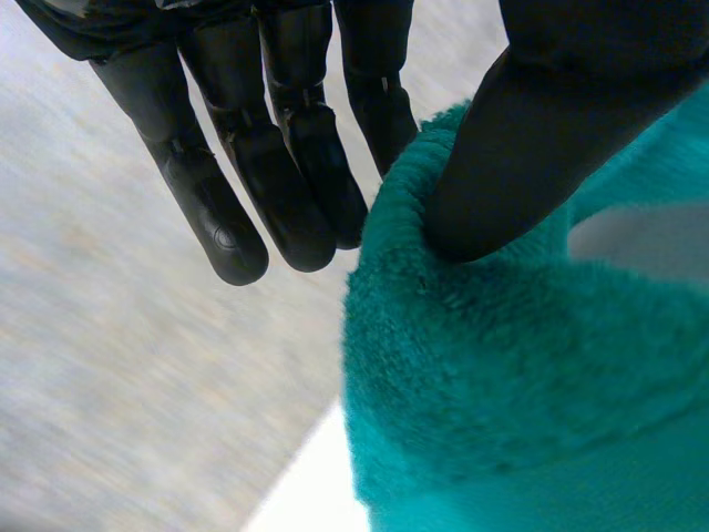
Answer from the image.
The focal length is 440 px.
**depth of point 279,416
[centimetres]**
~59.9 cm.

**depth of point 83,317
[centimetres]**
~54.2 cm.

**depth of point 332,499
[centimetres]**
~50.2 cm.

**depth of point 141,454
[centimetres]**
~55.3 cm.

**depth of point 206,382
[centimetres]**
~57.6 cm.

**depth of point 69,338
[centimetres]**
~53.7 cm.

